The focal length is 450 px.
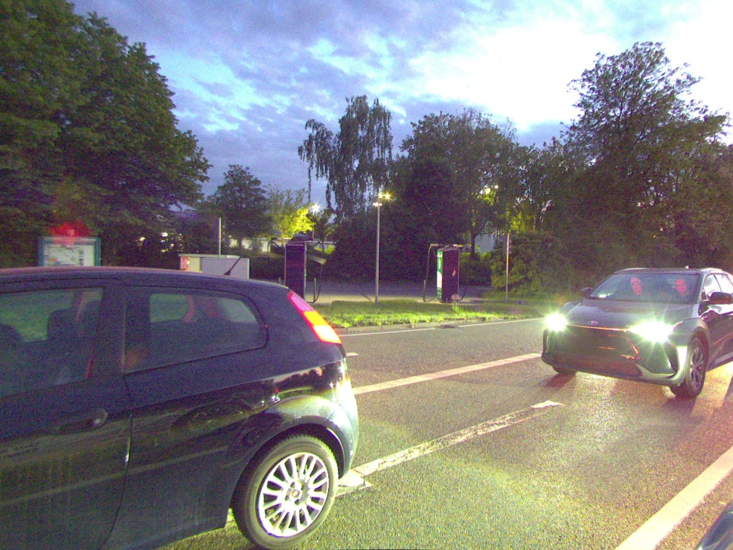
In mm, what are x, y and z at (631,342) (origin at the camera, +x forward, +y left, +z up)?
(5210, -3117, -765)

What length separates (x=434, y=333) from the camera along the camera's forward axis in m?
10.9

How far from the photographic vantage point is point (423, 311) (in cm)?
1477

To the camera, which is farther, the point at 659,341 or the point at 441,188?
the point at 441,188

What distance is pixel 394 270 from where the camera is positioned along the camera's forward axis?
35.5 metres

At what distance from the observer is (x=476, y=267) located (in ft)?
139

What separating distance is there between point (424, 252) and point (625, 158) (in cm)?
1547

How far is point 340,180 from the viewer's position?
34689 millimetres

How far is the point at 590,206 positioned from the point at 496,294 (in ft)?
48.3

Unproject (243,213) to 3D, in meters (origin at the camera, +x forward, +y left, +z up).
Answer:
(45.11, 12.00, 5.81)

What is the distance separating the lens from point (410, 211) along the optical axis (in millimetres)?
36100

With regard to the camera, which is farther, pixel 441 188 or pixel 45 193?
pixel 441 188

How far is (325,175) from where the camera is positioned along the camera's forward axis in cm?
3506

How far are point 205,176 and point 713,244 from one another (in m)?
38.0

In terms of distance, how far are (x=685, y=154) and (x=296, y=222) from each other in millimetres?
52464

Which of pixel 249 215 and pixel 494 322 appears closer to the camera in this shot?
pixel 494 322

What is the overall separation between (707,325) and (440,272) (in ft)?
43.5

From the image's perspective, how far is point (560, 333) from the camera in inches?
238

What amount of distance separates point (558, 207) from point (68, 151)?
4895cm

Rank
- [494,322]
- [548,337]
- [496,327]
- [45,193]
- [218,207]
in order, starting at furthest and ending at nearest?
[218,207] > [45,193] > [494,322] > [496,327] > [548,337]

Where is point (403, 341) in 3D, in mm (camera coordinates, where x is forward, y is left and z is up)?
(9605, -792, -1359)

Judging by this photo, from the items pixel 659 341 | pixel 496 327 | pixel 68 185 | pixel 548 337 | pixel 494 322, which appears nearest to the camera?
pixel 659 341

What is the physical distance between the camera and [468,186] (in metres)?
41.0
